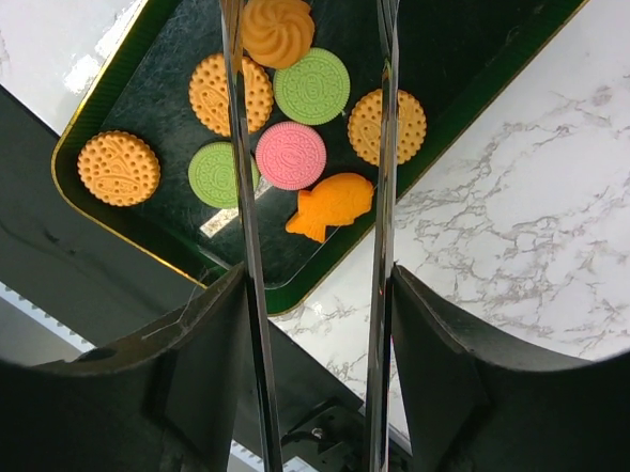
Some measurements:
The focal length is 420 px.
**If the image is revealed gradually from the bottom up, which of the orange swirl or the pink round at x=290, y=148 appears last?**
the orange swirl

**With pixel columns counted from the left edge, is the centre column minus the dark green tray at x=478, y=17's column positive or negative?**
negative

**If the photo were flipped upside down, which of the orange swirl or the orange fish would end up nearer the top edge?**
the orange fish

